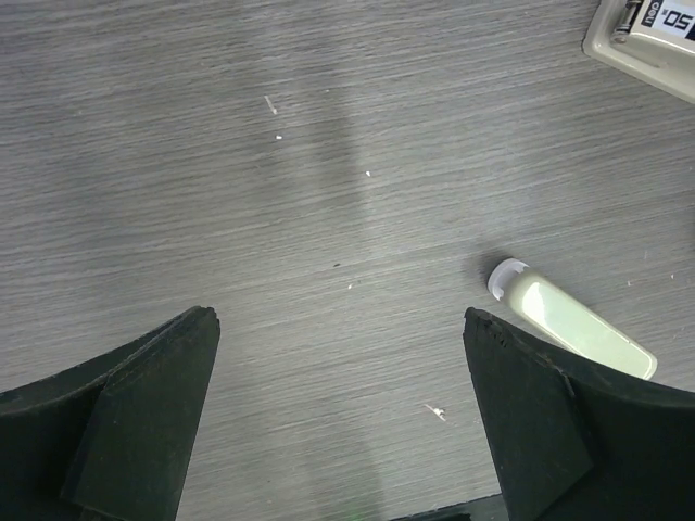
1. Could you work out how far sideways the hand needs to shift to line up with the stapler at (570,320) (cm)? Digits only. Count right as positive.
13.7
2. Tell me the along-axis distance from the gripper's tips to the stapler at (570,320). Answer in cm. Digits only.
5.3
